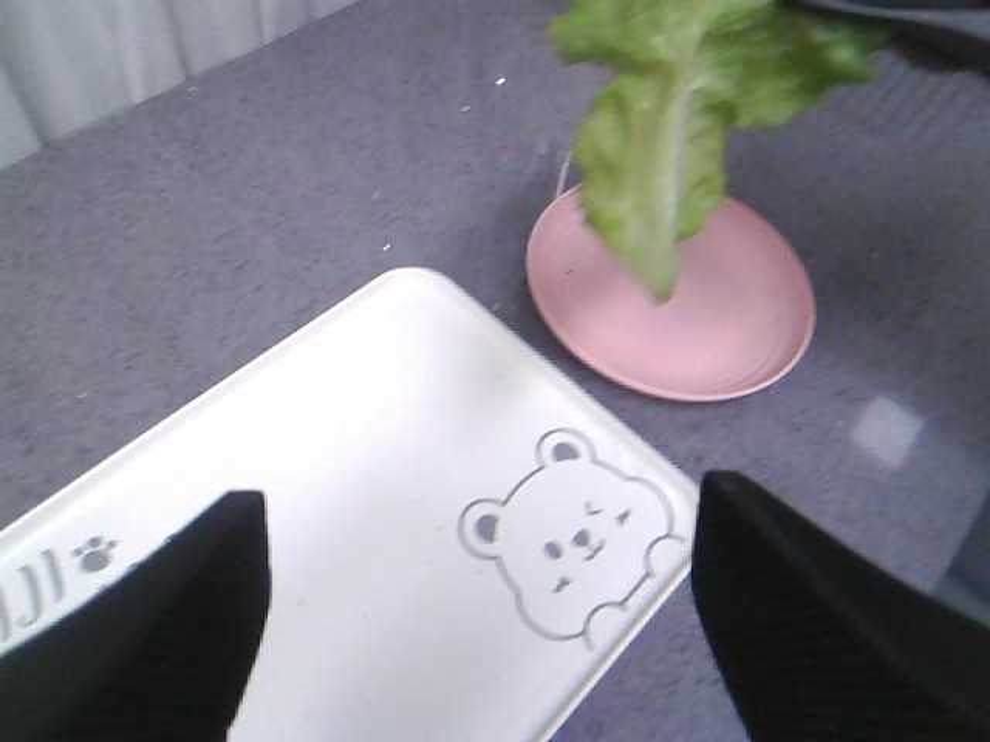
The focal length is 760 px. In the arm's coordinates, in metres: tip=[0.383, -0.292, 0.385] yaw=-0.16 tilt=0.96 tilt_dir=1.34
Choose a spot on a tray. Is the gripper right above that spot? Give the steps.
Tray: at (311, 481)
Where the gripper would land: (398, 740)
Offset right in the picture ≈ -0.057 m
Offset up in the picture ≈ 0.133 m
Picture right, in the arm's axes = (cos(yaw), sin(yaw)) = (cos(-0.16), sin(-0.16)) = (0.987, -0.159)
Picture up, in the arm's axes = (-sin(yaw), cos(yaw)) = (0.159, 0.987)
Move = offset right × picture right + offset up × picture up = -0.057 × (0.987, -0.159) + 0.133 × (0.159, 0.987) = (-0.035, 0.140) m
New position = tip + move = (0.383, -0.292) + (-0.035, 0.140) = (0.348, -0.152) m
Length of the move = √((-0.035)² + 0.140²) = 0.144 m
Lined up (within 0.02 m)? 0.144 ≥ 0.02, so no
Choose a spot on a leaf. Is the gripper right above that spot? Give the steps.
Leaf: at (665, 139)
Where the gripper would land: (398, 740)
Offset right in the picture ≈ 0.088 m
Offset up in the picture ≈ 0.197 m
Picture right, in the arm's axes = (cos(yaw), sin(yaw)) = (cos(-0.16), sin(-0.16)) = (0.987, -0.159)
Picture up, in the arm's axes = (-sin(yaw), cos(yaw)) = (0.159, 0.987)
Move = offset right × picture right + offset up × picture up = 0.088 × (0.987, -0.159) + 0.197 × (0.159, 0.987) = (0.118, 0.180) m
New position = tip + move = (0.383, -0.292) + (0.118, 0.180) = (0.501, -0.112) m
Length of the move = √(0.118² + 0.180²) = 0.215 m
Lined up (within 0.02 m)? 0.215 ≥ 0.02, so no
